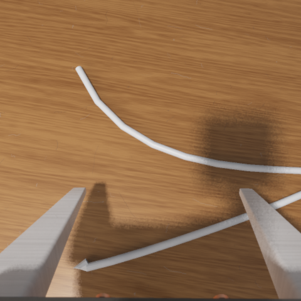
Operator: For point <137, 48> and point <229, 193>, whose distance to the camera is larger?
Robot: Point <137, 48>
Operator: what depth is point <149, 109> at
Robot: About 9 in
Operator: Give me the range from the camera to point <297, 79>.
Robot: About 10 in
